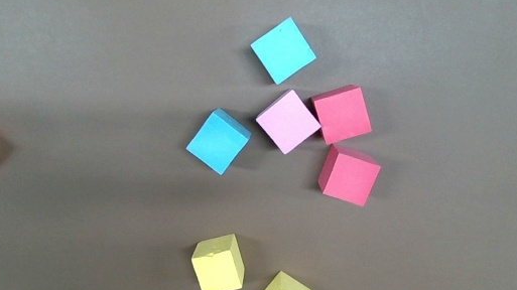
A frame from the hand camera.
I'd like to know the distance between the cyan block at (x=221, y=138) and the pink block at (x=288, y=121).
~4 inches
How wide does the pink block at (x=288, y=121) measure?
~2 inches
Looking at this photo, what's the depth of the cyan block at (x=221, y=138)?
~20 inches
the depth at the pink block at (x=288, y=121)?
~19 inches
